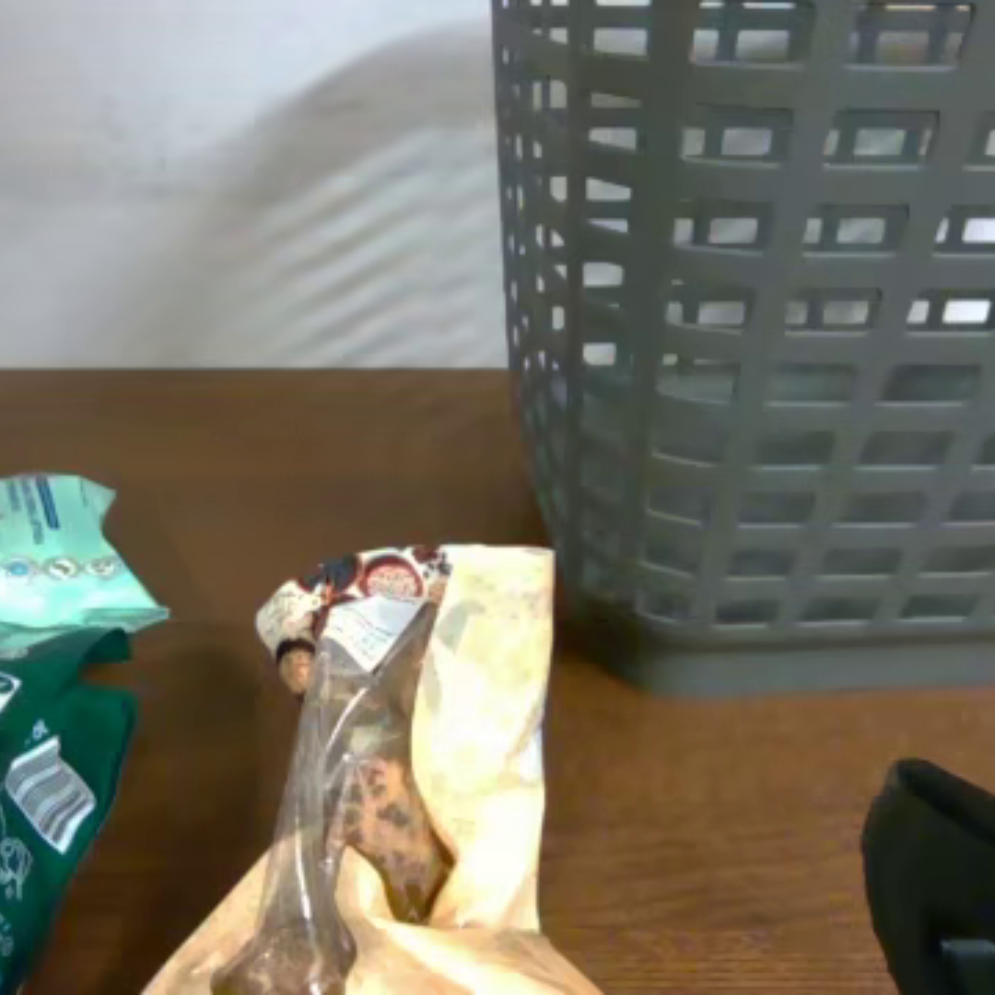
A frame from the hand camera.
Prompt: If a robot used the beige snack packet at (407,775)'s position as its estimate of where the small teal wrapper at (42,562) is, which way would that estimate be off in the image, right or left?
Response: right

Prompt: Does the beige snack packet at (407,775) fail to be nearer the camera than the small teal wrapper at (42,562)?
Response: no

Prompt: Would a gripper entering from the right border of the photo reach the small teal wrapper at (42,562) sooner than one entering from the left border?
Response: no

